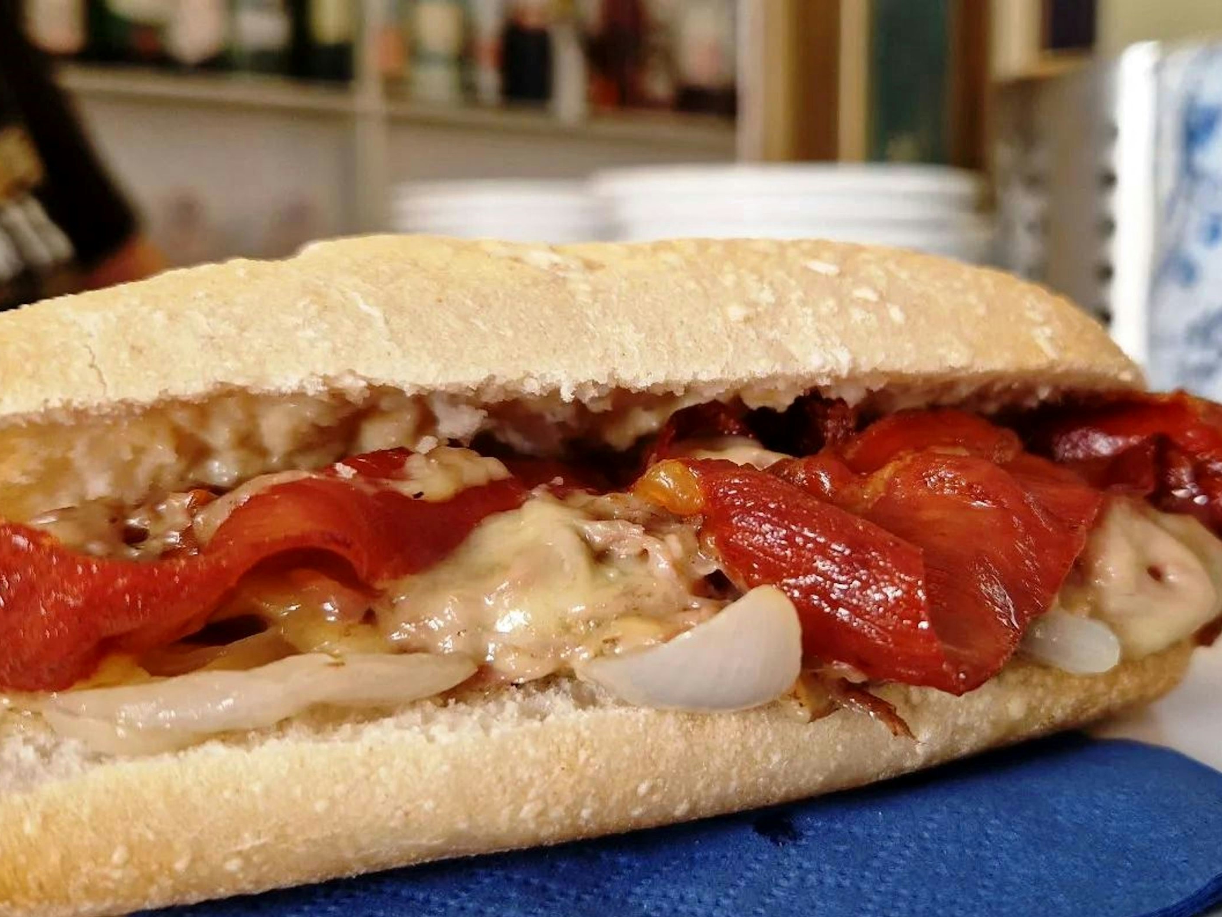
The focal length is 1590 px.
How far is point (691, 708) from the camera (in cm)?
20.2
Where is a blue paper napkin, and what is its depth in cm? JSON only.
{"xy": [791, 895], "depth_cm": 19.3}
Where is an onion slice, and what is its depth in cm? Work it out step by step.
Position in the image: (245, 697)
Edge pixels: (48, 723), (475, 663)
Size in pixels = √((475 - 48)² + (723 - 663)²) = 431 px
True size ≈ 5.1 cm
Depth = focal length · true size / size in pixels = 1590 · 5.1 / 431 = 18.8 cm
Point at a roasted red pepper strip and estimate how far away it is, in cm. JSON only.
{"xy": [168, 600], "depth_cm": 18.7}
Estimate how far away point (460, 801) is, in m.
0.195
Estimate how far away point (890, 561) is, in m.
0.204
